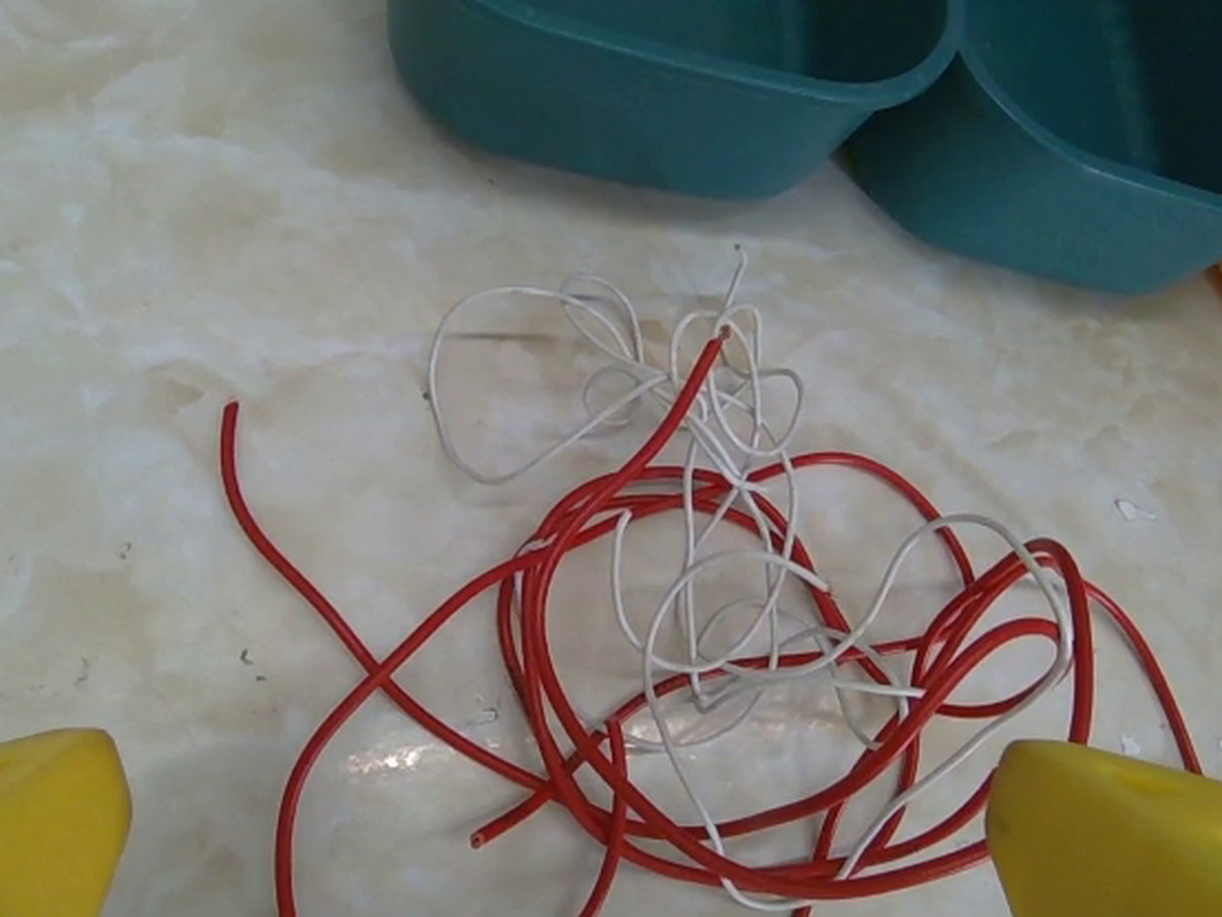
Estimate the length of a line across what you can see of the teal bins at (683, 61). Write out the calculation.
True size ≈ 15.0 cm
Opposite edges: (394, 61), (946, 61)
Size in the image = 946 - 394 = 552 px
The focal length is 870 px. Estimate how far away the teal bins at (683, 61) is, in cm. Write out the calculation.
Depth = focal length · true size / size in the image = 870 · 15.0 / 552 = 23.6 cm
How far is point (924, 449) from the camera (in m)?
0.273
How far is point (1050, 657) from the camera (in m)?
0.261
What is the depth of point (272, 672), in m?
0.199
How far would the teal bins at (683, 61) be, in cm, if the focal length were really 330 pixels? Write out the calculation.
Depth = focal length · true size / size in the image = 330 · 15.0 / 552 = 9.0 cm
